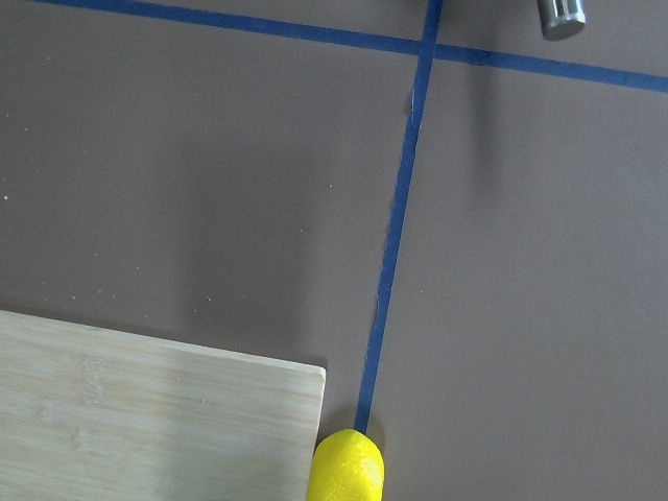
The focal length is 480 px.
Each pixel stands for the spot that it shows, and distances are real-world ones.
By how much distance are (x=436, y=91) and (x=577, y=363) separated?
0.22 m

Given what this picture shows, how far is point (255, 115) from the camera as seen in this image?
349mm

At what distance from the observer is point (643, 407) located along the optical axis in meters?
0.35

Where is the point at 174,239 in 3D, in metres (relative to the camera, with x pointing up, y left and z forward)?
(0.007, 0.120, 0.362)

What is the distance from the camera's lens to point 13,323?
361 millimetres

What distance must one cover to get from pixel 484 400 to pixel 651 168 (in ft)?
0.66

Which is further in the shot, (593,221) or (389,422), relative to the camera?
(389,422)

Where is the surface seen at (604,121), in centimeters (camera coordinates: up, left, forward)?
(8.8, -18.6, 33.2)

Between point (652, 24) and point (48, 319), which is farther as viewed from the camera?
point (48, 319)

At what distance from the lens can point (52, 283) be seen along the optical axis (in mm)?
371

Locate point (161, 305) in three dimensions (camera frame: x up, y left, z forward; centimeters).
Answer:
(-4.3, 13.2, 36.6)

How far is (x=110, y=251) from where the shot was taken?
1.201 feet

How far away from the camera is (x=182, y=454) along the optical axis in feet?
1.18

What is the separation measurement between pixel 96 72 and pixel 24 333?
7.95 inches

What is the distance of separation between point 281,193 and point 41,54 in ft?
0.68

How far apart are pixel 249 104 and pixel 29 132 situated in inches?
6.73

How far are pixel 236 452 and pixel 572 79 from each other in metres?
0.36

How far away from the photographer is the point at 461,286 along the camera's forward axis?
349mm

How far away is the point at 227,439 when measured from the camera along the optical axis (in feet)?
1.17

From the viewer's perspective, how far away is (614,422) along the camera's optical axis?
34.9 cm

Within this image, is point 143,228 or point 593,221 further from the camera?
point 143,228
